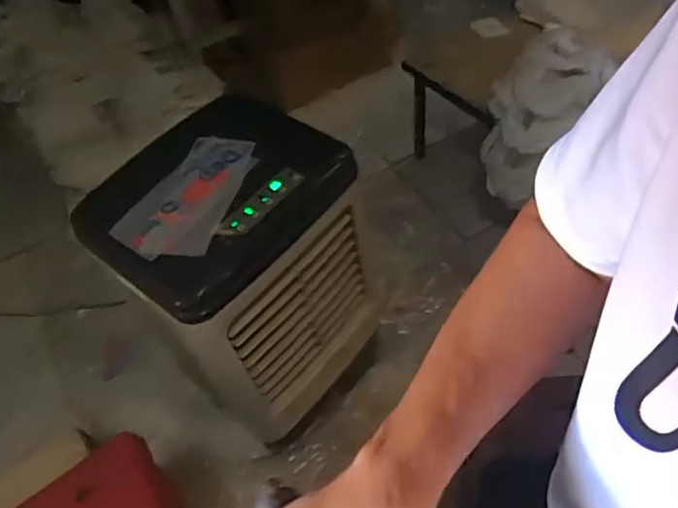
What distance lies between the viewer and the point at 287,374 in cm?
111.2

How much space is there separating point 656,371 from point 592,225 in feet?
0.35

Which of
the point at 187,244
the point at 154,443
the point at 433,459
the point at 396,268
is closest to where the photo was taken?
the point at 433,459

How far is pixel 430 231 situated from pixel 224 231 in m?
1.00

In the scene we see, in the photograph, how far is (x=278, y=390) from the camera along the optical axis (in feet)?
3.67

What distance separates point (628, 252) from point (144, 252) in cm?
68.7

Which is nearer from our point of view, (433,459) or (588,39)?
(433,459)

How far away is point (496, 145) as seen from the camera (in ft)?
4.56

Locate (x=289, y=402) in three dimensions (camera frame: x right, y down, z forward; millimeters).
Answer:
(-101, 306, 1203)

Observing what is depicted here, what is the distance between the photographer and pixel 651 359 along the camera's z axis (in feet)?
0.94

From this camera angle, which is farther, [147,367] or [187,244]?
[147,367]

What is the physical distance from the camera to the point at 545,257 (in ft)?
1.34

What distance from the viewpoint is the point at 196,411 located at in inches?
63.13

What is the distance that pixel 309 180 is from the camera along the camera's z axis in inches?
35.53

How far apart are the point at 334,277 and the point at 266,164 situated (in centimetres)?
27.0

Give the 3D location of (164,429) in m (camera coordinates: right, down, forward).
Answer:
(-0.465, 0.468, 1.557)

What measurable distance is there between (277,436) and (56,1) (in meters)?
1.67

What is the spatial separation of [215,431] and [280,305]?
2.555 ft

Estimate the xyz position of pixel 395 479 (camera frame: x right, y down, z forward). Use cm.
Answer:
(3.2, 12.9, 33.1)

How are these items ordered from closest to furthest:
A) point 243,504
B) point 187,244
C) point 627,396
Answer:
point 627,396
point 187,244
point 243,504

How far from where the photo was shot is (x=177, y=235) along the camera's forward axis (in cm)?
85.0

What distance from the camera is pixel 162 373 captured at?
161.2cm

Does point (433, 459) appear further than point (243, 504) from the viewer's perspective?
No
